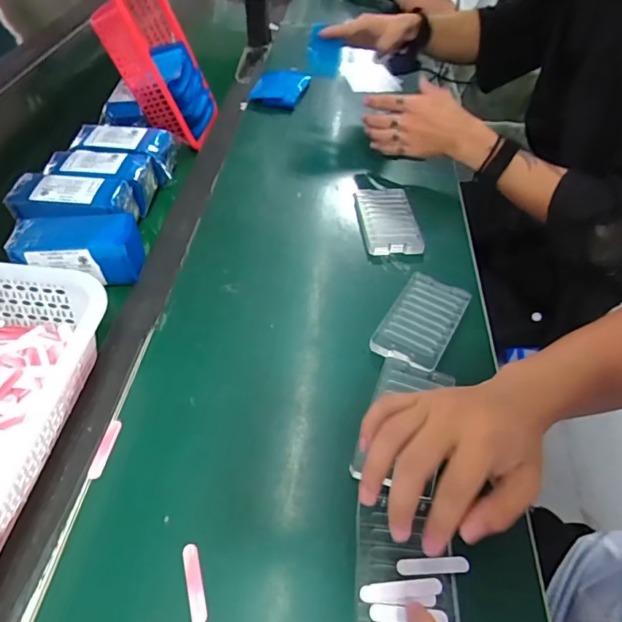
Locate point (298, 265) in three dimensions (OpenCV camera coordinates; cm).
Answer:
(-1.5, -5.5, 55.5)

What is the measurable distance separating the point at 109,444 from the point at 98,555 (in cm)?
8.7

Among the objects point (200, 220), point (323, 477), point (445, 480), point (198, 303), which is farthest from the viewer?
point (200, 220)

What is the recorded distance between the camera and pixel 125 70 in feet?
2.16

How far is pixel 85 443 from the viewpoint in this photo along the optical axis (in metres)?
0.39

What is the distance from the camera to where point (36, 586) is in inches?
12.65

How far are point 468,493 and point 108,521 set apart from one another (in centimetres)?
26.4

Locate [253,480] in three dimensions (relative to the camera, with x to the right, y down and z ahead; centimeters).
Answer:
(-4.6, 13.7, 37.6)

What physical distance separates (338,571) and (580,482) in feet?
3.09

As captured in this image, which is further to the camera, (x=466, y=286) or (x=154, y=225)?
(x=154, y=225)

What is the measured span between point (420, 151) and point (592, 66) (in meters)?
0.23

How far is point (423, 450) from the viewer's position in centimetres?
30.2

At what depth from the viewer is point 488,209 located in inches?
31.60

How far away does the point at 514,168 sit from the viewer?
0.61 metres

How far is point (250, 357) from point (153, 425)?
0.360 ft

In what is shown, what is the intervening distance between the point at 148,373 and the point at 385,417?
0.781 ft

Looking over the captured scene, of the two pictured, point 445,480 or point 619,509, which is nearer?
point 445,480

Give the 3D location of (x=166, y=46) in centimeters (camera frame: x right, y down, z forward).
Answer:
(-22.4, -41.0, 71.9)

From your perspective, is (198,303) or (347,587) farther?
(198,303)

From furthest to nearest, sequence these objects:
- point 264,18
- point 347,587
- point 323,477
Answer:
1. point 264,18
2. point 323,477
3. point 347,587

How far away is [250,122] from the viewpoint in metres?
0.78

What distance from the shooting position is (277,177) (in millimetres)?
692

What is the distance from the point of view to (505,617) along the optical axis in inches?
14.13
